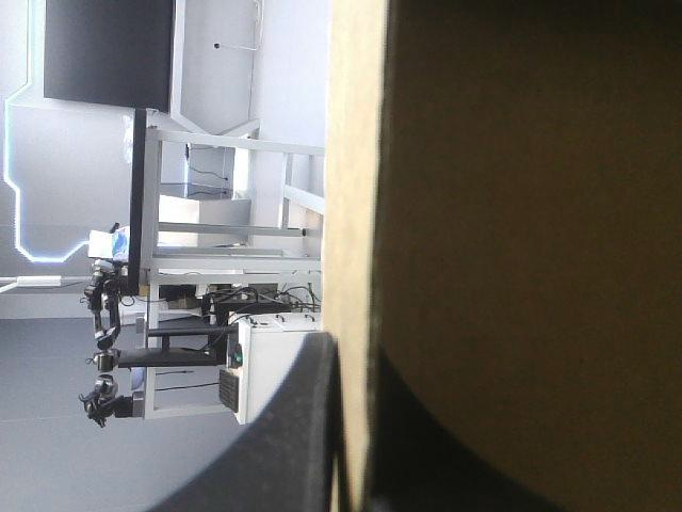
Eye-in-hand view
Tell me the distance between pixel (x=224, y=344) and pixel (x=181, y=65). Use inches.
Around 86.9 inches
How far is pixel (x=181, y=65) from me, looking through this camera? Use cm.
Around 375.8 centimetres
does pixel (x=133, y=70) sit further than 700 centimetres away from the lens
No
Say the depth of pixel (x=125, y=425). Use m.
Around 3.081 metres
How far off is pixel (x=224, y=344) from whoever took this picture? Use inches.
Around 97.3 inches
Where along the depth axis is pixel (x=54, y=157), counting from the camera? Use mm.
Around 3710 millimetres
